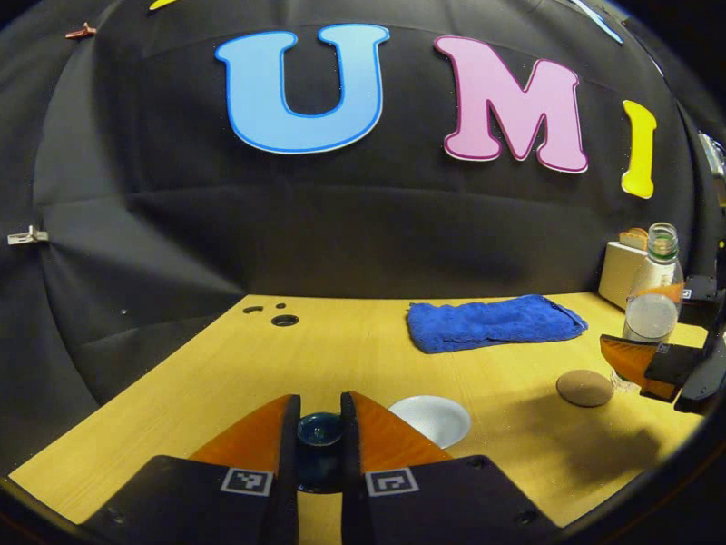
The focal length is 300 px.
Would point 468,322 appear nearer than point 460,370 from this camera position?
No

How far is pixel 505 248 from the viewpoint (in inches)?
22.78

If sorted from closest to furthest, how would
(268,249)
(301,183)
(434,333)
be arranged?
1. (434,333)
2. (301,183)
3. (268,249)

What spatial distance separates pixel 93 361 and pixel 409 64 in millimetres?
1018

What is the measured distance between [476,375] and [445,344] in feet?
0.276

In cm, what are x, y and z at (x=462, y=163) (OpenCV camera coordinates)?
(19.5, -22.8, 49.2)

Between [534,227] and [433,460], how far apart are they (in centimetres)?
61.8

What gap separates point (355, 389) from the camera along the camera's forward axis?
0.353 m

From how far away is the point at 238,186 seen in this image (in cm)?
51.6

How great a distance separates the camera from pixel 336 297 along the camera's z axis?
0.655m

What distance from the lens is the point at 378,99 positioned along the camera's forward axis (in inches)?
17.09

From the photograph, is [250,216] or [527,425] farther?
[250,216]

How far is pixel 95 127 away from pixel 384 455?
2.739 feet

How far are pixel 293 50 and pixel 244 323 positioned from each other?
0.632 metres

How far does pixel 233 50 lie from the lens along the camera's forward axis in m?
0.369

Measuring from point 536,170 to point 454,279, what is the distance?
325 millimetres

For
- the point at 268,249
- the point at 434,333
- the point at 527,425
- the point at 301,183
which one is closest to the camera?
the point at 527,425

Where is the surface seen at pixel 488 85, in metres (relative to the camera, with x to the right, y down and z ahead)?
(0.263, -0.394, 0.410)

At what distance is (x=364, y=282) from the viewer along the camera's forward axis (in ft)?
2.066

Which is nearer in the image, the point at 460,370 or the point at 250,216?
the point at 460,370

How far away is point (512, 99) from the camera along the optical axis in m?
0.420

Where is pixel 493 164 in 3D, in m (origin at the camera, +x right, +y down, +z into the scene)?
(0.262, -0.230, 0.491)

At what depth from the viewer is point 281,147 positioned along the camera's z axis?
18.39 inches
